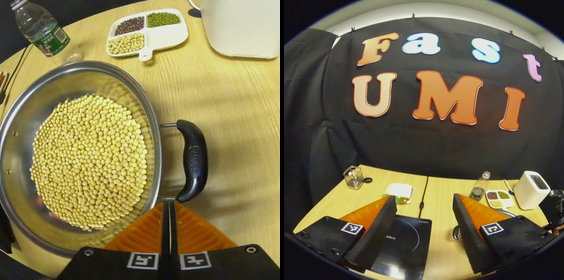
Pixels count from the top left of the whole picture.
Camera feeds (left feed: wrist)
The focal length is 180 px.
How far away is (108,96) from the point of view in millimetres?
244

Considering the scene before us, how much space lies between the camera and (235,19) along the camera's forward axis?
0.140 m

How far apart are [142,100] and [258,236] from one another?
0.223 meters

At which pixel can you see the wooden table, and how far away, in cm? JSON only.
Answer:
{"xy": [272, 146], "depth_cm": 17.3}

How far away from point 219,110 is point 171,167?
10.1 cm

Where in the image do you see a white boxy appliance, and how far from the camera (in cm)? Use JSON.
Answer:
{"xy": [247, 7], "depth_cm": 11.4}

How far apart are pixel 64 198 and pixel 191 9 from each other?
48.5 centimetres

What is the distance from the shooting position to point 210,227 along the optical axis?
93 millimetres

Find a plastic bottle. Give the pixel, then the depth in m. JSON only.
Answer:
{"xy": [39, 29], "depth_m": 0.201}

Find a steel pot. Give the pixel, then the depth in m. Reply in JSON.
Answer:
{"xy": [19, 146], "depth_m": 0.257}

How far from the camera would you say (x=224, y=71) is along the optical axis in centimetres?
22.0

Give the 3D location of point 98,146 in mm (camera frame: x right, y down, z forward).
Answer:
(-57, 11, 238)

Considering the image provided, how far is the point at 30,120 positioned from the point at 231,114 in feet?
1.027

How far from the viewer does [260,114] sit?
0.617 ft

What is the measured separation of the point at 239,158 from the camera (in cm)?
18.4

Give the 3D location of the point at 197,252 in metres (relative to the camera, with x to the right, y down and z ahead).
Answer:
(0.027, 0.069, 0.073)

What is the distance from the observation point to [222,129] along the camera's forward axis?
199 millimetres

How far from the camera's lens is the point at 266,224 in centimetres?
14.9
